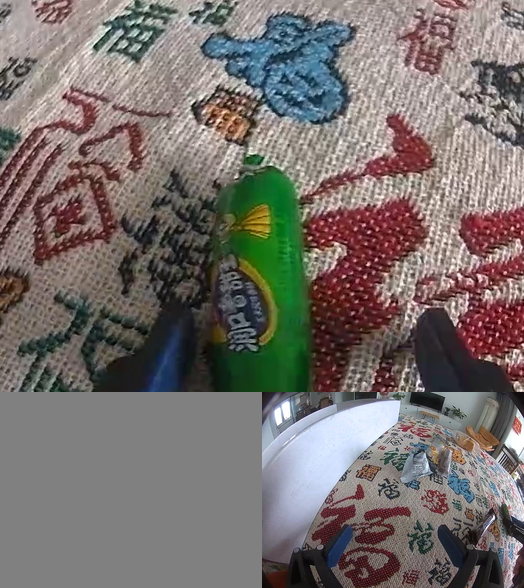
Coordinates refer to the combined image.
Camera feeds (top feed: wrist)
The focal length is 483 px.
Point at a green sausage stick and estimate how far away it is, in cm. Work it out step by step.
Location: (264, 348)
Edge pixels: (210, 353), (312, 347)
Apparent size = √((312 − 210)² + (353 − 347)²) = 102 px
Real size ≈ 2.3 cm
Depth = focal length × real size ÷ apparent size = 483 × 2.3 ÷ 102 = 10.9 cm
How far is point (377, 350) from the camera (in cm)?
12.2
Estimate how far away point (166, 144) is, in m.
0.151
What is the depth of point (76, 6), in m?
0.193
